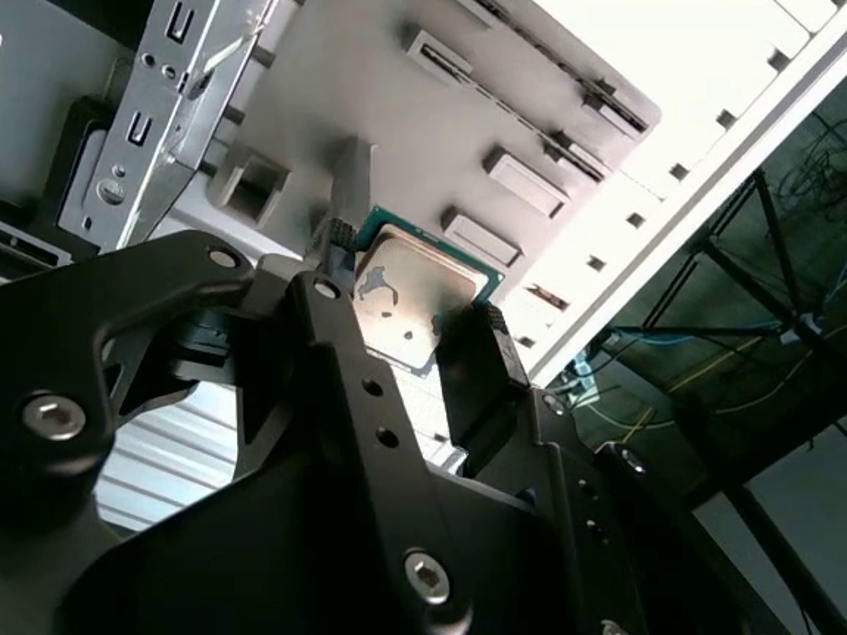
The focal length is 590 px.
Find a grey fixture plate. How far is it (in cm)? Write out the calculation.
Location: (341, 81)
Edge pixels: (275, 60), (553, 237)
Size in pixels = sqrt((553 - 275)**2 + (237 - 60)**2) = 330 px
Physical size ~ 21.2 cm
Distance = focal length * physical size / size in pixels = 590 * 21.2 / 330 = 37.9 cm
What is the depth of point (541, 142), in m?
0.366
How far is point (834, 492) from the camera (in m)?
1.158
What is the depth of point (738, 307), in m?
1.394
